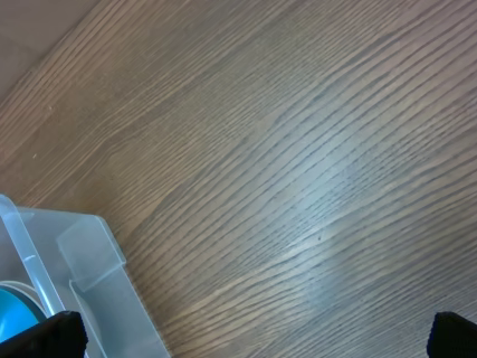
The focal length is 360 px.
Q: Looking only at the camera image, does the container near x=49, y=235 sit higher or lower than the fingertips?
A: Higher
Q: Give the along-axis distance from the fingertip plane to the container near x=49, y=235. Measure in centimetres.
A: 23.8
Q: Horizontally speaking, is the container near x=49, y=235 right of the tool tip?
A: No
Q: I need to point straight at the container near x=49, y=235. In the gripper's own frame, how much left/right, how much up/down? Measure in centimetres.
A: left: 20.2; down: 11.0
